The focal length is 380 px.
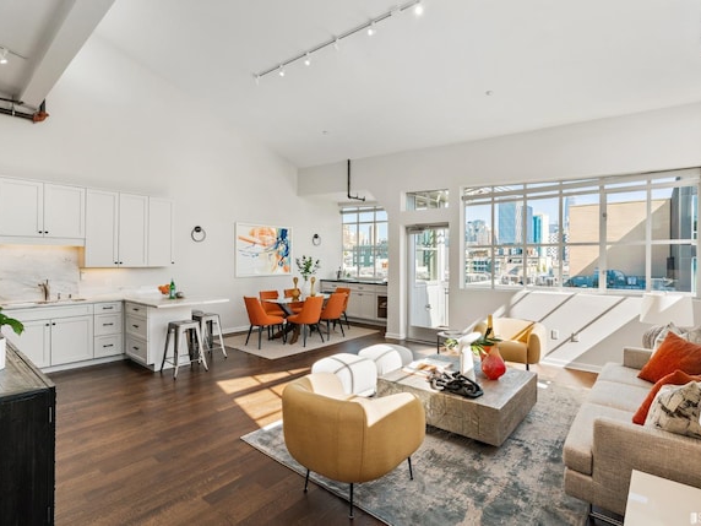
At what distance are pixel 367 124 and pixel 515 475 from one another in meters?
5.26

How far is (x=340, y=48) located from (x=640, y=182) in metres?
4.11

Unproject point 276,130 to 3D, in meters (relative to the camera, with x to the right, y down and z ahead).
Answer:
(-1.36, -2.46, 7.10)

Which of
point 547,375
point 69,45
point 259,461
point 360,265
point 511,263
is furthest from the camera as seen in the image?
point 360,265

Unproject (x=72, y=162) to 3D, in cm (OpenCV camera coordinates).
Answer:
(-389, -141, 550)

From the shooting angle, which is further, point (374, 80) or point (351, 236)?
point (351, 236)

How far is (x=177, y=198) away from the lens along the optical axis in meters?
6.54

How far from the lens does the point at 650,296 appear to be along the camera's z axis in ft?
11.3

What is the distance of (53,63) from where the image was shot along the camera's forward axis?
393 centimetres

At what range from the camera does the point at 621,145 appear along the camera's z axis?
4590 mm

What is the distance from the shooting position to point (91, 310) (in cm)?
518

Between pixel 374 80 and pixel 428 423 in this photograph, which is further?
pixel 374 80

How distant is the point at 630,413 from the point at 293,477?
2.34 meters

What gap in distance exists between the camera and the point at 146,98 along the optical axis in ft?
20.1

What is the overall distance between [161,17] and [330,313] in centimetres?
483

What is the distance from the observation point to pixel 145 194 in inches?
242

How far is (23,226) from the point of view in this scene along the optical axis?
193 inches

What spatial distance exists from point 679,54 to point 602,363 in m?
3.54

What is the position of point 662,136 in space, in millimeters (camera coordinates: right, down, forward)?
(3700, -1495, 4326)

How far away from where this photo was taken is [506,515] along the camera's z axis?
2.12 m

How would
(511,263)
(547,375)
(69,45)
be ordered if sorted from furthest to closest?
1. (511,263)
2. (547,375)
3. (69,45)

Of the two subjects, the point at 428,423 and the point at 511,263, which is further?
the point at 511,263

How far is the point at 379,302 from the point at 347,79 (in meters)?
4.56
